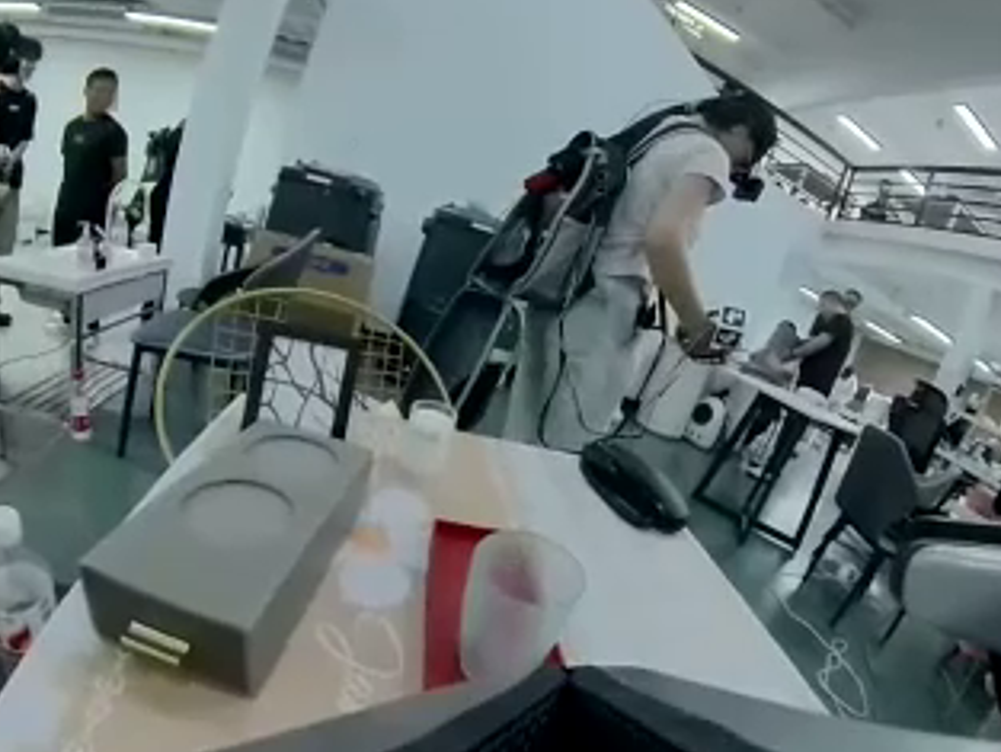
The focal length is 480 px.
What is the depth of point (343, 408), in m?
0.49
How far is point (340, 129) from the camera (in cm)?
240.6
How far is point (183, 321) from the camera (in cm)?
131.5
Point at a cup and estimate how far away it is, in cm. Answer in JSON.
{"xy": [526, 584], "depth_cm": 33.3}
